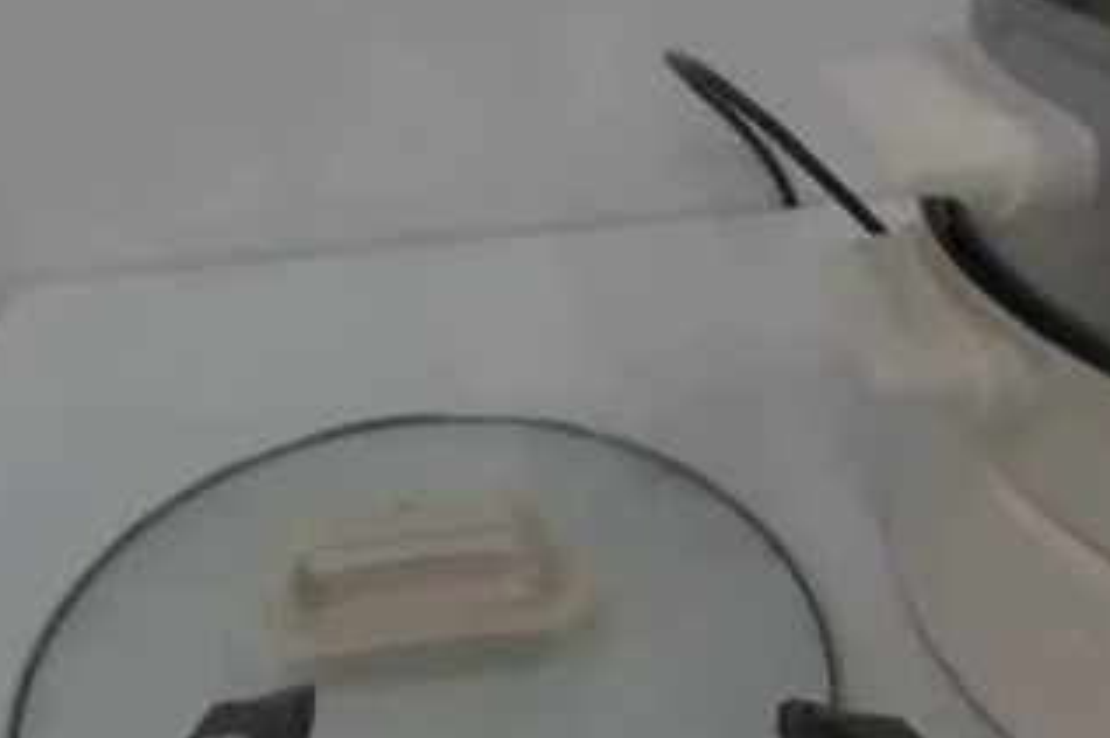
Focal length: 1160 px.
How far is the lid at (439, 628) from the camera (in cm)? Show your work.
True size ≈ 27.2 cm
Endpoints: (41, 659), (813, 599)
Size in pixels = √((813 − 41)² + (659 − 599)²) = 774 px
Distance from the camera = focal length × true size ÷ size in pixels = 1160 × 27.2 ÷ 774 = 40.8 cm
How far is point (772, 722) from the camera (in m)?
0.364
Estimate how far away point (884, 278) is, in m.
0.339
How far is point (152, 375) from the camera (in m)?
0.549
